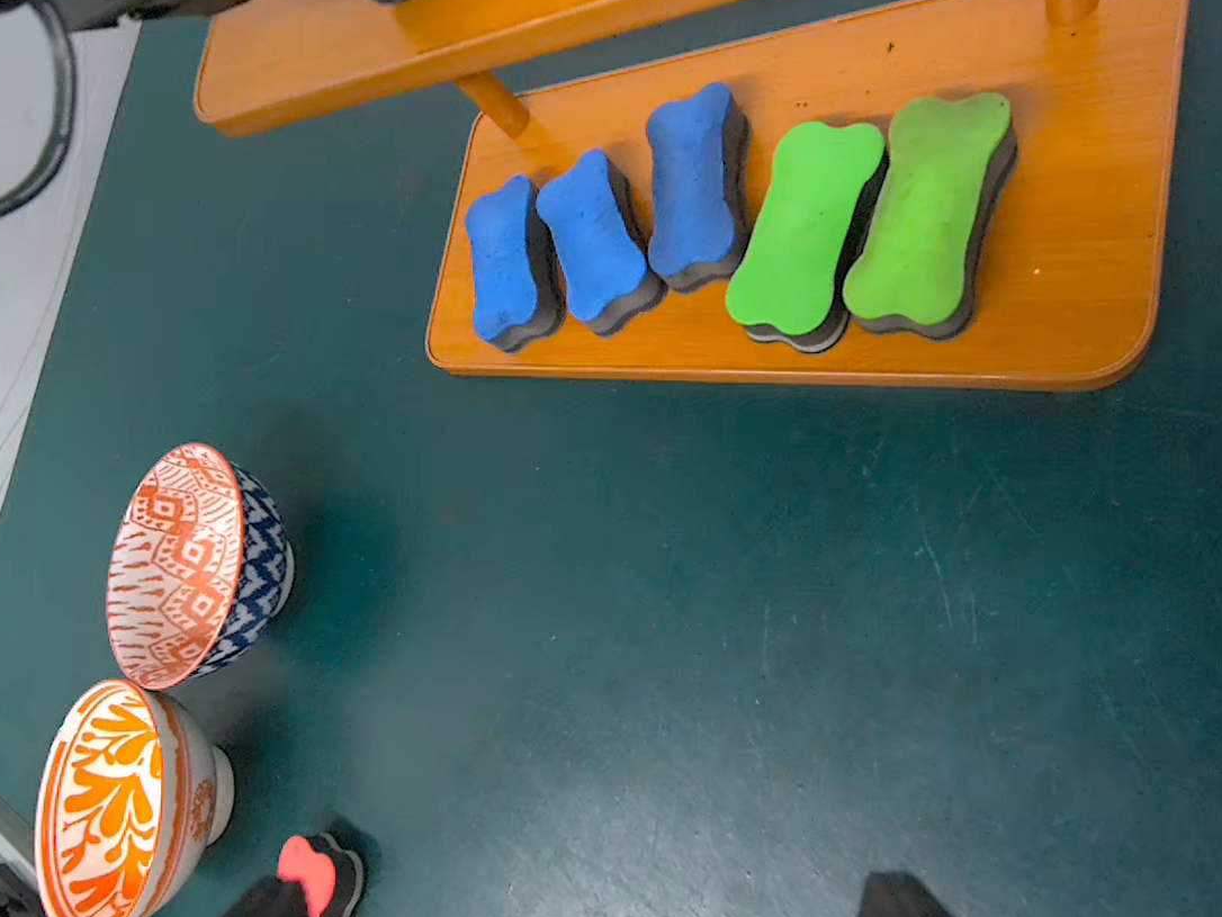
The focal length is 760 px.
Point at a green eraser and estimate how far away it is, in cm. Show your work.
Position in the image: (911, 278)
Edge pixels: (879, 196), (986, 227)
Size in the image = √((986 - 879)² + (227 - 196)²) = 111 px
Real size ≈ 3.4 cm
Depth = focal length · real size / size in the image = 760 · 3.4 / 111 = 23.3 cm
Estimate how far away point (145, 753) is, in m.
0.41
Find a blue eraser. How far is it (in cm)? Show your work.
Position in the image: (611, 287)
Edge pixels: (570, 169), (625, 322)
Size in the image = √((625 - 570)² + (322 - 169)²) = 163 px
Real size ≈ 7.0 cm
Depth = focal length · real size / size in the image = 760 · 7.0 / 163 = 32.6 cm
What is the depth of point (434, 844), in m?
0.33
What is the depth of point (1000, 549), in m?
0.24
